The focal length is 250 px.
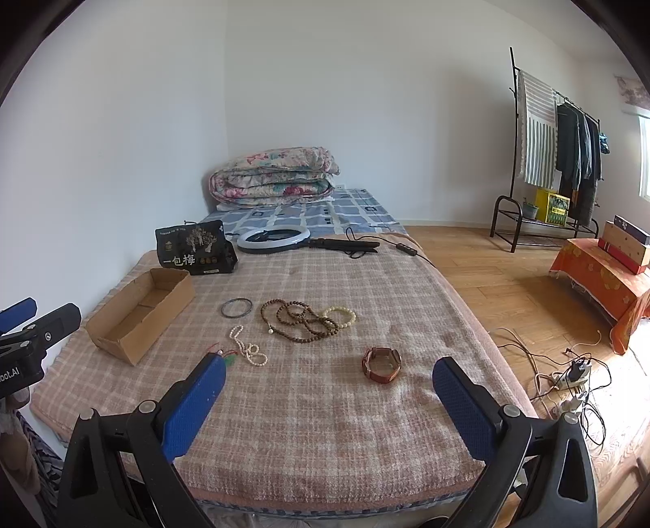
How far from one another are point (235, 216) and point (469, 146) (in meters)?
1.86

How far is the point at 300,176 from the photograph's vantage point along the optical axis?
50.90 inches

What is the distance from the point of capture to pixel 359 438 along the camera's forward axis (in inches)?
10.28

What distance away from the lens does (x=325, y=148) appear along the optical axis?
1.63m

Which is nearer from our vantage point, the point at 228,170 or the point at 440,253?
the point at 228,170

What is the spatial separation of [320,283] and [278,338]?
0.20 metres

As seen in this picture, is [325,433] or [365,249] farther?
[365,249]

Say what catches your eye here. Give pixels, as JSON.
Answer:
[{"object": "clothes rack", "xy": [557, 163]}, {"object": "orange-covered stand", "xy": [601, 280]}, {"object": "box", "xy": [140, 315]}, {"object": "wooden bracelet", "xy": [381, 364]}]

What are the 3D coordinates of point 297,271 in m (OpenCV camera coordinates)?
(-0.074, -0.027, 0.637)

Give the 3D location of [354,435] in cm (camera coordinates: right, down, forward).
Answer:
(3.4, 18.8, 26.6)

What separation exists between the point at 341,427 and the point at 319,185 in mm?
1294

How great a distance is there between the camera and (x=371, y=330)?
434 mm

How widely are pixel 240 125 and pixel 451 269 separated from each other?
1.73 metres

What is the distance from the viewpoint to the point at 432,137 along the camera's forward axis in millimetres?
1577

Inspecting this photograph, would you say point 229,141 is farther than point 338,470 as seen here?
Yes

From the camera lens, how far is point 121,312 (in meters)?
0.45

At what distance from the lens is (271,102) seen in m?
1.43

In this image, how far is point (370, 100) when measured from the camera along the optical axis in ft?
4.75
